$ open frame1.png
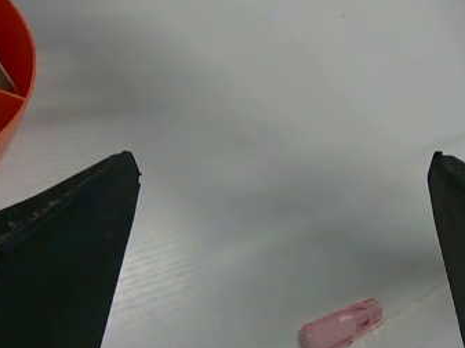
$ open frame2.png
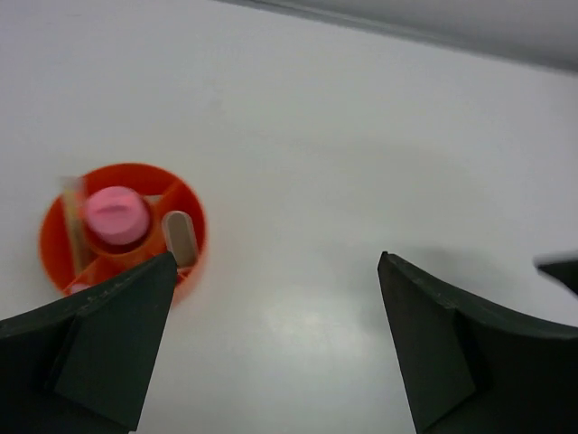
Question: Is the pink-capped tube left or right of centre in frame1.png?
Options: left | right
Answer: right

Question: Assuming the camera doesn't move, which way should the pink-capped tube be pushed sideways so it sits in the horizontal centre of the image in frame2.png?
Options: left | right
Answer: right

